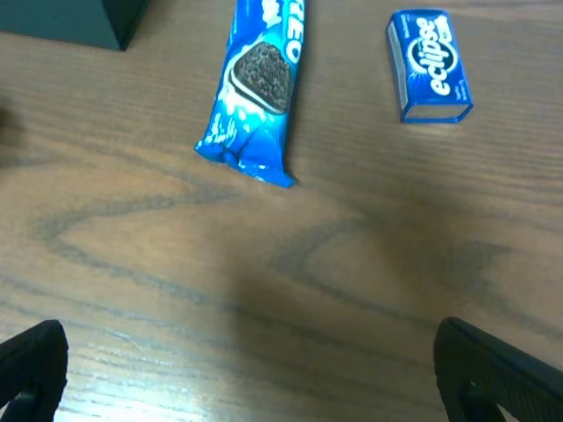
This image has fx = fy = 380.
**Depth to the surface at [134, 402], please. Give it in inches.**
About 7 inches.

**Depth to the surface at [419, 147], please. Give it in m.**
About 0.25 metres.

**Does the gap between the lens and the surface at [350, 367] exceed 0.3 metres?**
No.

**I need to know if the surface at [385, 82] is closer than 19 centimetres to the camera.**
No.

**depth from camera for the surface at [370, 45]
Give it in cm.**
About 28 centimetres.

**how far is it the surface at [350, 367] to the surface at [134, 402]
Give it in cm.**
About 11 centimetres.

